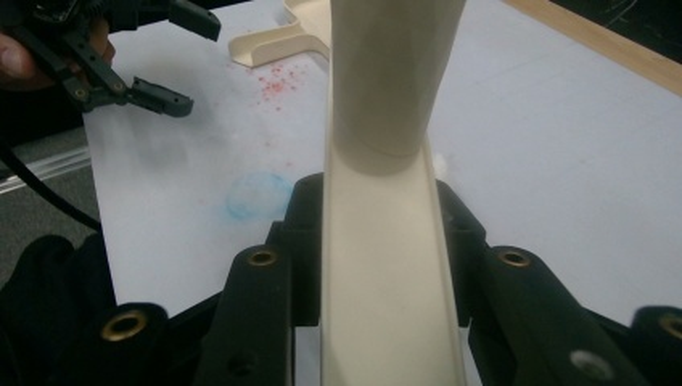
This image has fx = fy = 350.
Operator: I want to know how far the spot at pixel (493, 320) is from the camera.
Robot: 67mm.
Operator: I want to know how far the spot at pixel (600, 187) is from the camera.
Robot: 262mm.
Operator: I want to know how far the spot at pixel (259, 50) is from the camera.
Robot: 343mm.
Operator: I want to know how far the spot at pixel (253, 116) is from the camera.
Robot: 309mm.
